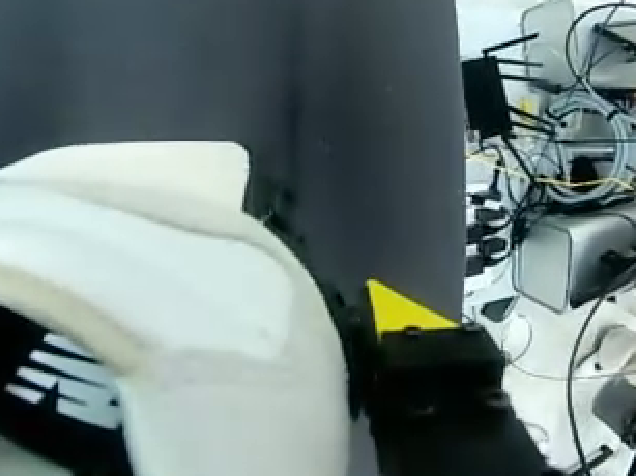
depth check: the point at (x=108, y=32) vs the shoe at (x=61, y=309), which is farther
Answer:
The point at (x=108, y=32) lies farther out.
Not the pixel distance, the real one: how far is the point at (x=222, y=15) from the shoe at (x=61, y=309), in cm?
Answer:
Roughly 28.4cm in a straight line.
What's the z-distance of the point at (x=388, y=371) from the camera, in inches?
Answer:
I'd say 3.2in.
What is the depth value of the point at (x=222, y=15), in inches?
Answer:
Roughly 11.3in.
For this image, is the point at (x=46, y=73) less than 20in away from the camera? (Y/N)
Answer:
Y
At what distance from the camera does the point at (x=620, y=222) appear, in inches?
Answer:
About 35.7in from the camera.
